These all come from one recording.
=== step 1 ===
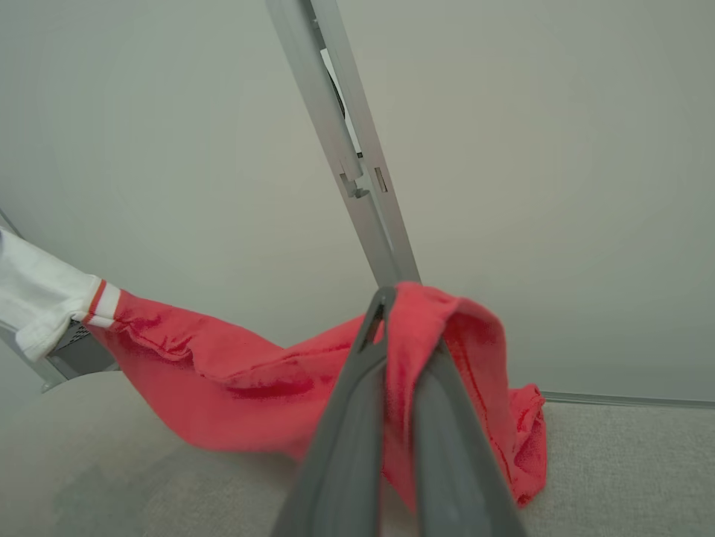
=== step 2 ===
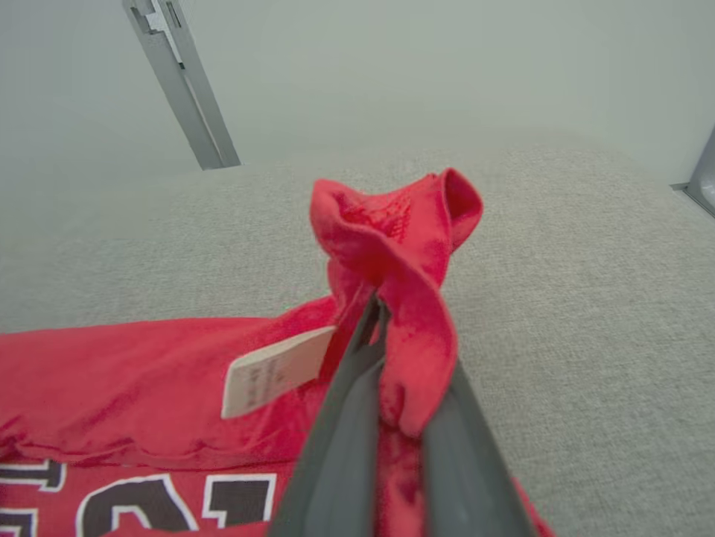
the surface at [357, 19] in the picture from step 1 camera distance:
0.39 m
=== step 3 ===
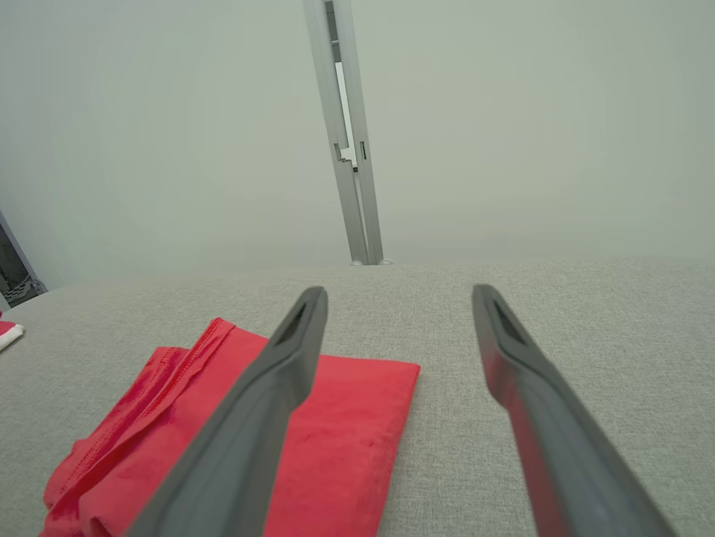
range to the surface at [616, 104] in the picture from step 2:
0.63 m
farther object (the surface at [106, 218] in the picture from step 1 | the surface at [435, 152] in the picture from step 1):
the surface at [106, 218] in the picture from step 1
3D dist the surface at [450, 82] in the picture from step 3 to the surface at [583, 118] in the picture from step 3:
0.25 m
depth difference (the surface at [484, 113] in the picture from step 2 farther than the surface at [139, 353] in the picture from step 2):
0.45 m
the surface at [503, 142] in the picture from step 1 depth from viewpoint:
0.40 m
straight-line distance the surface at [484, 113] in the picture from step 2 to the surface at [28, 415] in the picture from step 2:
0.70 m
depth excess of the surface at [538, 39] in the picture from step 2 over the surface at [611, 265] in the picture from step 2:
0.35 m
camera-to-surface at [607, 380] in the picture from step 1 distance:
0.52 m
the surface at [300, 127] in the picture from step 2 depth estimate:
0.67 m
